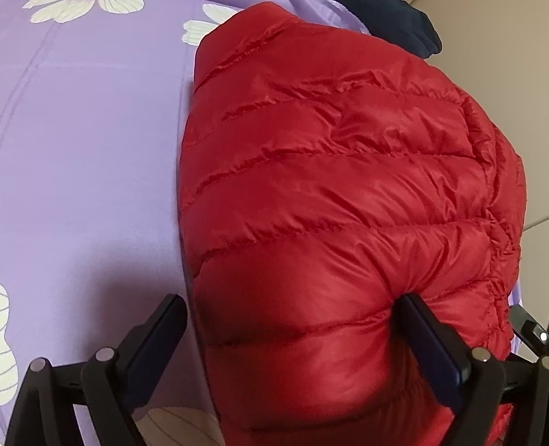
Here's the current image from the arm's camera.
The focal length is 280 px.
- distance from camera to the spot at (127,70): 207 mm.
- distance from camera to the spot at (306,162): 111 mm.
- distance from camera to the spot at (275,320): 94 mm.
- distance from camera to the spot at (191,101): 224 mm.
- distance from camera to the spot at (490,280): 115 mm.
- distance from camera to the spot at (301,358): 88 mm.
